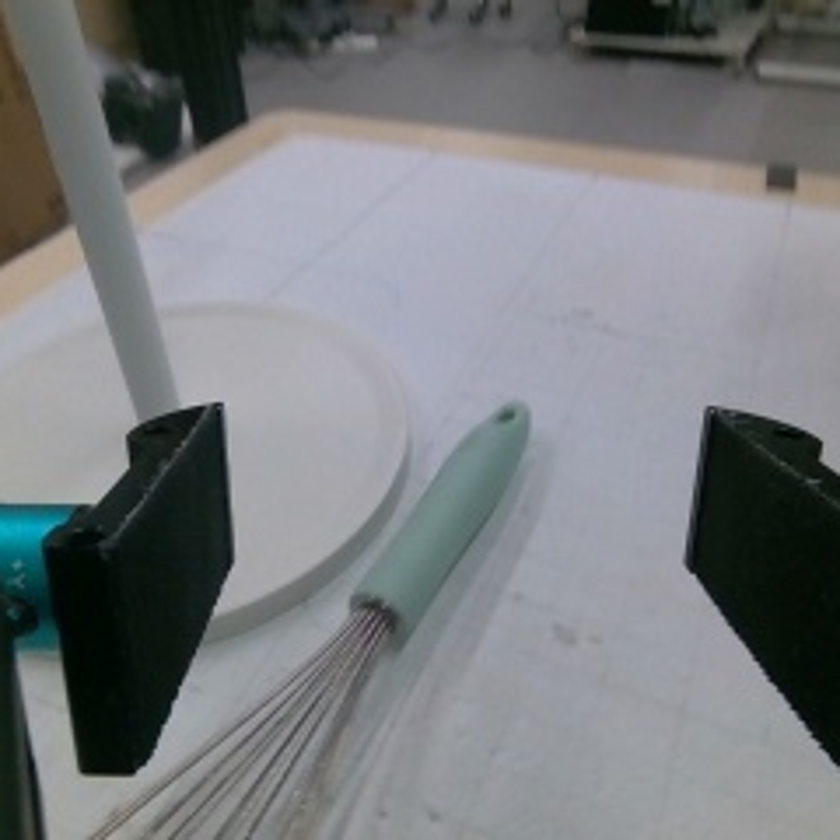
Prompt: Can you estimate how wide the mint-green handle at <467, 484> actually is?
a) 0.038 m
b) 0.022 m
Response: b

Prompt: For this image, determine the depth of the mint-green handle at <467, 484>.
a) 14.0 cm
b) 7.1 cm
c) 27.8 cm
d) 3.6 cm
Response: c

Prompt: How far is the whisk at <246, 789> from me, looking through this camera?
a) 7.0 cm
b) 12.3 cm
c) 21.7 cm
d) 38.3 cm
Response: c

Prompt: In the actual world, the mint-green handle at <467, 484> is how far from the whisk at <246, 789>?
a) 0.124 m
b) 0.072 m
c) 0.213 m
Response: a

